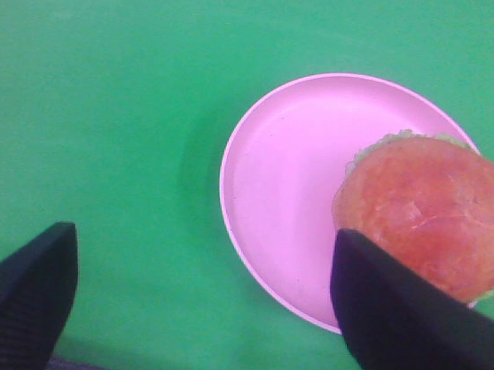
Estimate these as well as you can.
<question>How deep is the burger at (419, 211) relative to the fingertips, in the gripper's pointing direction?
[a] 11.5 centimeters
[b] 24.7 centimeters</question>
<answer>a</answer>
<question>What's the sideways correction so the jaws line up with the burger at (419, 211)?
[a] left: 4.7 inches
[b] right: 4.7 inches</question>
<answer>b</answer>
